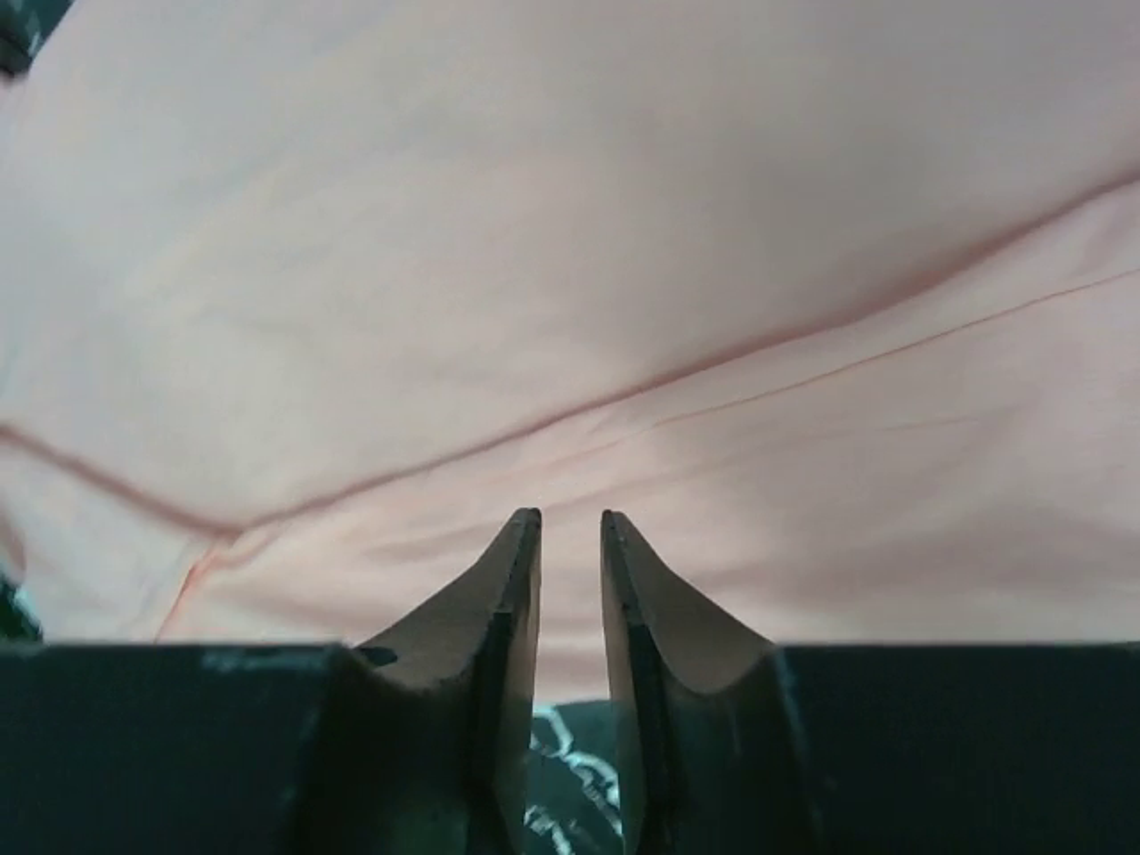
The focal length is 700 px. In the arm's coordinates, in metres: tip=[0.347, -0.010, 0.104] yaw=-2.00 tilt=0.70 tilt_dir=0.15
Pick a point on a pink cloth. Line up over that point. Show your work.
Pink cloth: at (766, 276)
Where the gripper would land: (691, 416)
Error right in the image ≈ 0.022 m
Error up in the image ≈ 0.045 m
Image right, in the arm's axes = (cos(yaw), sin(yaw)) = (cos(-2.00), sin(-2.00)) = (-0.416, -0.909)
Image up, in the arm's axes = (-sin(yaw), cos(yaw)) = (0.909, -0.416)
Move = error right * image right + error up * image up = 0.022 * (-0.416, -0.909) + 0.045 * (0.909, -0.416) = (0.032, -0.039) m
Target = tip + move = (0.347, -0.010) + (0.032, -0.039) = (0.379, -0.049) m
Length of the move = sqrt(0.032^2 + (-0.039)^2) = 0.050 m
Lined up before the move (within 0.02 m)? 0.050 >= 0.02, so no
